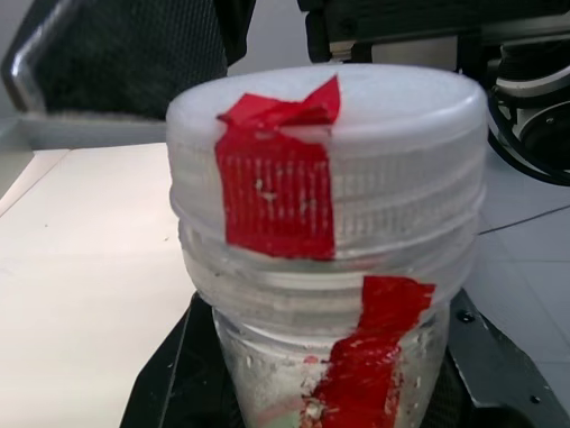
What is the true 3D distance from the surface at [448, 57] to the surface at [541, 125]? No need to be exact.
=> about 212 mm
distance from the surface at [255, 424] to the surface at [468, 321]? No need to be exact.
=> about 34 mm
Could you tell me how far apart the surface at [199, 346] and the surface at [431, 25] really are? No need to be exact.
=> about 72 mm
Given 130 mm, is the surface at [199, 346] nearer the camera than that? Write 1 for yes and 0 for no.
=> 1
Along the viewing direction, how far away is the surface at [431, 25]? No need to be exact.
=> about 86 mm
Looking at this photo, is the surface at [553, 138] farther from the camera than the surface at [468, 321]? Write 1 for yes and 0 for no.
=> 1
